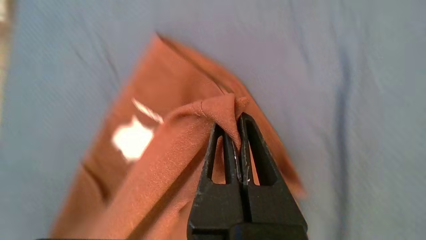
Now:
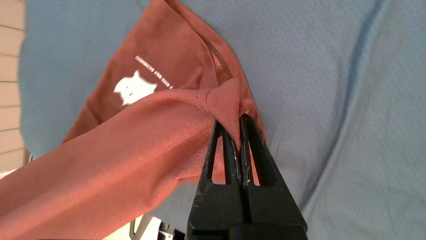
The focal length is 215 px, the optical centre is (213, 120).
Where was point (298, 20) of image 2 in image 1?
[272, 114]
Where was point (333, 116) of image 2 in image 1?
[335, 208]
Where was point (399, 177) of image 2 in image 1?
out of view
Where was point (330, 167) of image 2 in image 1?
out of view
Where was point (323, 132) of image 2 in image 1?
[330, 227]
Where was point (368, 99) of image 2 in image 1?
[369, 188]
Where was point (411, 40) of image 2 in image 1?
[392, 123]
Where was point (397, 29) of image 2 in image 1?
[374, 113]
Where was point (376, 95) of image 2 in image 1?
[377, 183]
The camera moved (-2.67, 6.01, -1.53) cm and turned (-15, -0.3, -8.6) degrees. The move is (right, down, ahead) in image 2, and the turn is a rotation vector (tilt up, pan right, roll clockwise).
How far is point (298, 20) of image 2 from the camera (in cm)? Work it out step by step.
Same point in image 1: (272, 114)
Lens distortion: small
Corrected for the turn = (272, 114) rotated by (15, 0.3, 8.6) degrees = (280, 66)
Shift in y = 66 - 20 = 46 px
Pixels from centre = 66 - 120 = -54 px
Depth = (focal length * move down - pixels from centre * move ahead) / shift = (215 * 6.01 - (-54) * (-1.53)) / 46 = (1292.15 - 82.62) / 46 = 1209.53 / 46 = 26.3 cm
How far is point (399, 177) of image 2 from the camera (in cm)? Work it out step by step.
Same point in image 1: out of view, so can't triangulate
Depth: about 26.3 cm
